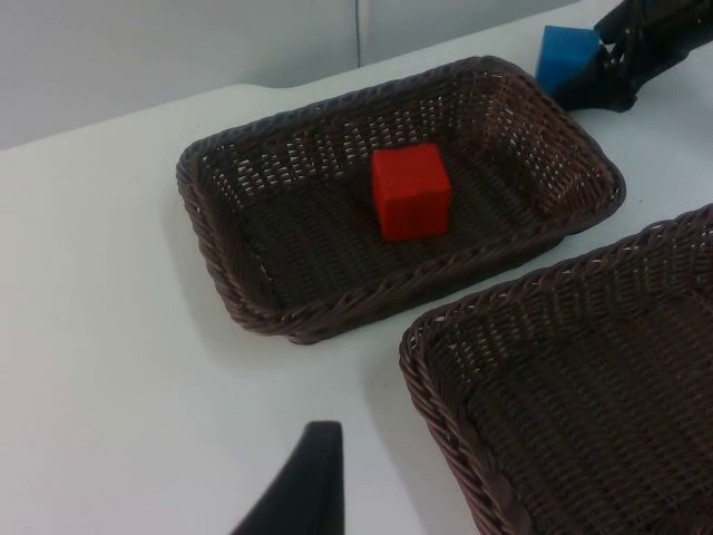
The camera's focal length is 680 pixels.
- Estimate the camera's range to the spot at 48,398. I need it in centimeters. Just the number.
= 47.3
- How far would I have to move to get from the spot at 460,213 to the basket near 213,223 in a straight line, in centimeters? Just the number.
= 19.4
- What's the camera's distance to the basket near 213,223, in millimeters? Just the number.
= 470
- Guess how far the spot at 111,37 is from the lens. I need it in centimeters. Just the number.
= 59.0
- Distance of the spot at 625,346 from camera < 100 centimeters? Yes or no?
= yes
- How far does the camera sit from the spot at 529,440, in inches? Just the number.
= 4.2
